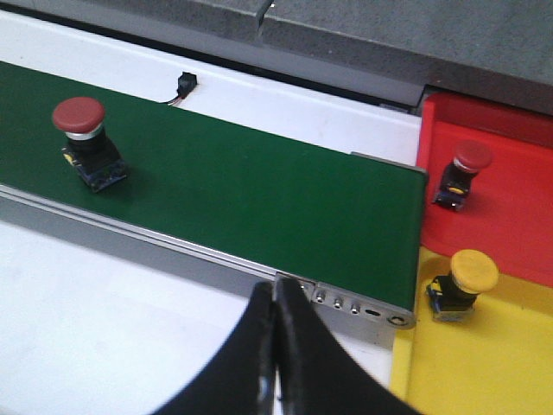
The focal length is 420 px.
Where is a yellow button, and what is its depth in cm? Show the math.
Pixel: (475, 271)
Edge pixels: (452, 271), (498, 271)
Span in the image = 498 − 452 = 46 px
Actual span ≈ 3.6 cm
Distance = focal length × actual span ÷ span in the image = 420 × 3.6 ÷ 46 = 32.9 cm
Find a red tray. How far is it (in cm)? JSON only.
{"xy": [504, 220], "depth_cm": 47.4}
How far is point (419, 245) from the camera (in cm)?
37.4
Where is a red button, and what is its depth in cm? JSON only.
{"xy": [79, 114], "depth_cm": 33.6}
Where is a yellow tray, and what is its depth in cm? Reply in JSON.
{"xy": [486, 363], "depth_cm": 37.5}
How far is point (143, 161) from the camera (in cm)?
40.6
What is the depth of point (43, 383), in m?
0.344
